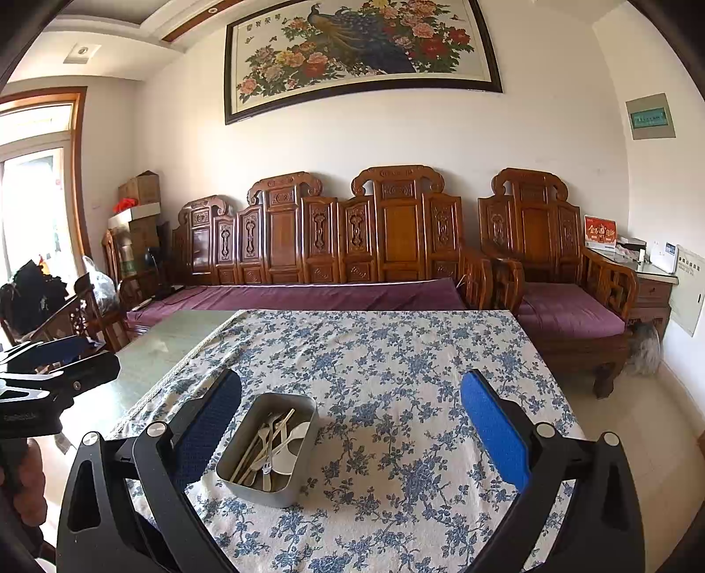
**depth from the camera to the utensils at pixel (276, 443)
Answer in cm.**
Around 40.9 cm.

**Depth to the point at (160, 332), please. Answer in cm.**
Roughly 87.1 cm from the viewpoint.

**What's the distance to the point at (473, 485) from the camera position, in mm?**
Roughly 305 mm.

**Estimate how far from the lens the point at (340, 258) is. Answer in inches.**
Maybe 61.0 in.

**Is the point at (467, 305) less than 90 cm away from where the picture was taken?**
Nope

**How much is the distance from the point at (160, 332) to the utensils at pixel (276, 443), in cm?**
Close to 78.1 cm.

